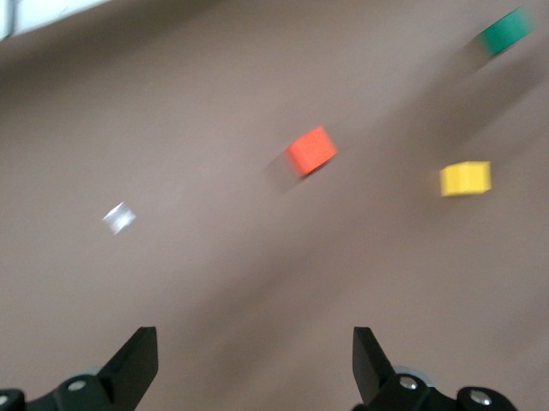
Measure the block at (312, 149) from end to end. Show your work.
Real span ≈ 6.9 cm
Edges: (292, 163), (329, 139)
Span in the image = √((329 − 292)² + (163 − 139)²) = 44 px
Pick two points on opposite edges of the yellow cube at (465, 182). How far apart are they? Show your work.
Real span ≈ 5.4 cm
Edges: (464, 162), (466, 194)
Span in the image = √((466 − 464)² + (194 − 162)²) = 32 px
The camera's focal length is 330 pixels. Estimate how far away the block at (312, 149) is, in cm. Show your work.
Distance from the camera = focal length × real span / span in the image = 330 × 6.9 / 44 = 51.8 cm
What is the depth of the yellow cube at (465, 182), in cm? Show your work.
Distance from the camera = focal length × real span / span in the image = 330 × 5.4 / 32 = 55.7 cm
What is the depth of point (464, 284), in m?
0.597
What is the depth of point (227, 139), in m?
0.510
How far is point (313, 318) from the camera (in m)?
0.531
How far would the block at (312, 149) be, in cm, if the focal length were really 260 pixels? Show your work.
Distance from the camera = focal length × real span / span in the image = 260 × 6.9 / 44 = 40.8 cm
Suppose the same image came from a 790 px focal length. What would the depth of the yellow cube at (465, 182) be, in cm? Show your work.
Distance from the camera = focal length × real span / span in the image = 790 × 5.4 / 32 = 133.3 cm
